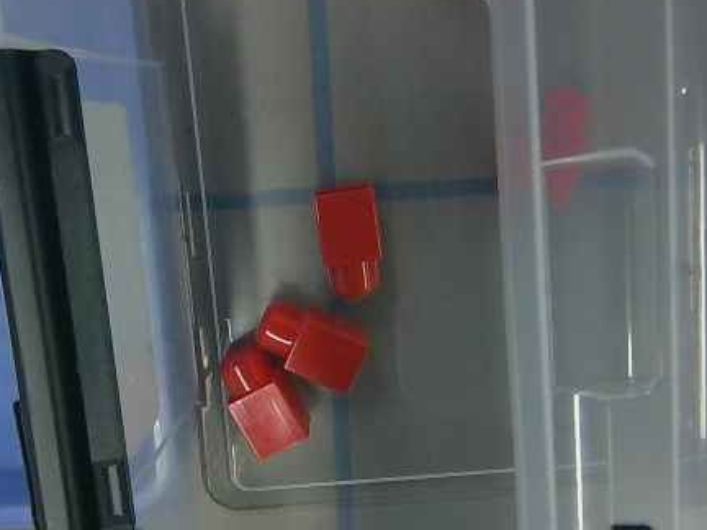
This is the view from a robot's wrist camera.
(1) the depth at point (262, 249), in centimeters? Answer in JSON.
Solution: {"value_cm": 41.7}
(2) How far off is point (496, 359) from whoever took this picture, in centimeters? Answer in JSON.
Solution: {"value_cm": 43.6}
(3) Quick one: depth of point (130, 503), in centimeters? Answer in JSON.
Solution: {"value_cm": 27.0}
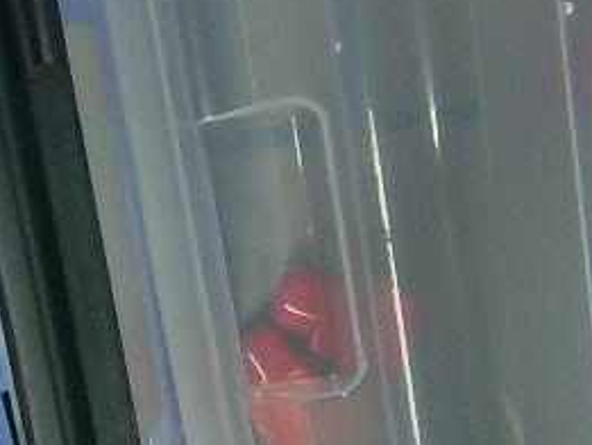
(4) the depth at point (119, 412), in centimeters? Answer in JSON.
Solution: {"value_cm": 30.3}
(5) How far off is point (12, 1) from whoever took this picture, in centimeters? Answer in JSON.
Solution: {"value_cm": 28.2}
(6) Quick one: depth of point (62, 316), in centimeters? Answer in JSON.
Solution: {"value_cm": 29.3}
